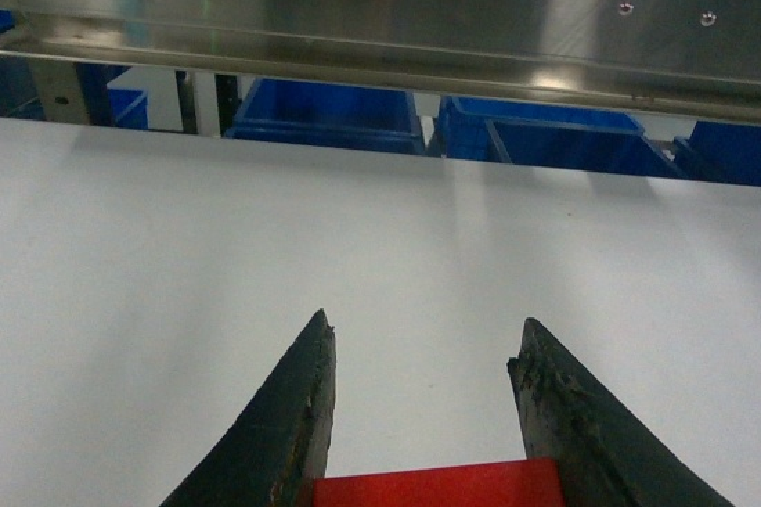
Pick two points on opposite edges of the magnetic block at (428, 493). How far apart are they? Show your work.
Physical span ≈ 3.5 cm
Edges: (314, 493), (561, 493)
Apparent span = 561 - 314 = 247 px
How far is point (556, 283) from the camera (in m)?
0.390
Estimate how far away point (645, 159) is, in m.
1.075
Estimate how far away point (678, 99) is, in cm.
42.3
